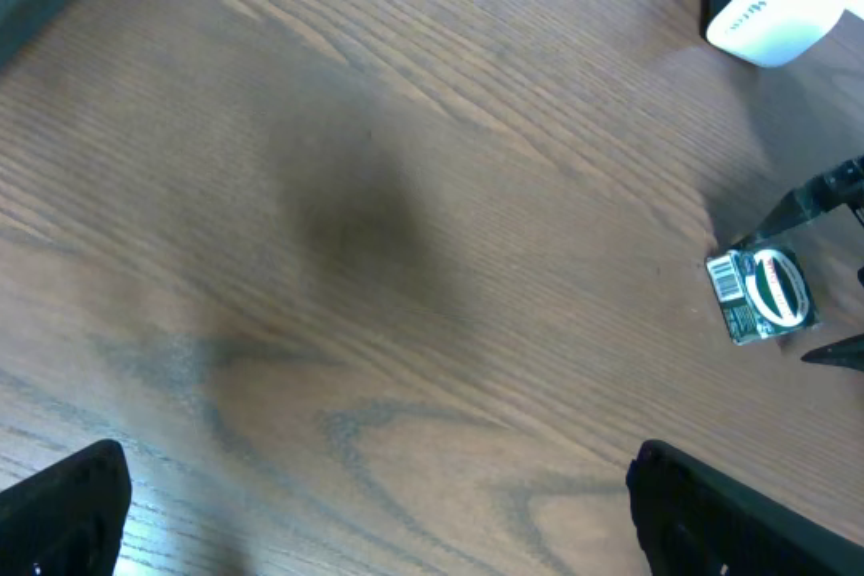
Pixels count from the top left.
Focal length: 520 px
> Along the gripper's forward direction, how far do the fingertips have left to the green packet at (767, 306), in cm?
Close to 24.5 centimeters.
> Tell me the along-axis distance from the gripper's tips to the white barcode label at (720, 269). I need it in cm.
About 27.0 centimeters, forward only.
> In this wrist-cam shot, is the green packet at (767, 306) right of the fingers? True or false?
True.
> Operator check: the white barcode label at (720, 269) left or right of TCP?
Right, I think.
